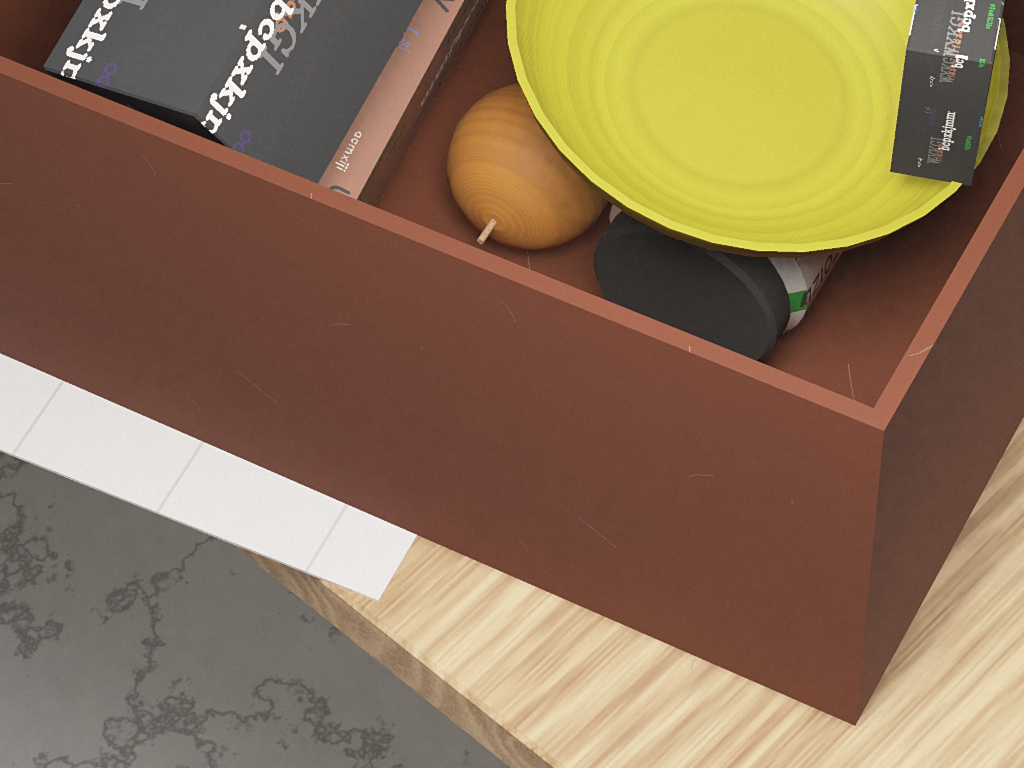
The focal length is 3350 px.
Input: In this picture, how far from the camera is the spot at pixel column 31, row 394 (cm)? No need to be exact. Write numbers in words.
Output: one hundred twenty centimetres
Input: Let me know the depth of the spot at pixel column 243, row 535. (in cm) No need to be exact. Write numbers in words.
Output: one hundred sixteen centimetres
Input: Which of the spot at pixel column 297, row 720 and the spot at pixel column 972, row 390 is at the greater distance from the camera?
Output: the spot at pixel column 297, row 720
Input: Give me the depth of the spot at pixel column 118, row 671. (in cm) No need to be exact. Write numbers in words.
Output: one hundred eighty-nine centimetres
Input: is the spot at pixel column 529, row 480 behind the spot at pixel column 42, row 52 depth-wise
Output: no
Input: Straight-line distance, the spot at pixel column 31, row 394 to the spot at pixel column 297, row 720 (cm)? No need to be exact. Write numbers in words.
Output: seventy centimetres
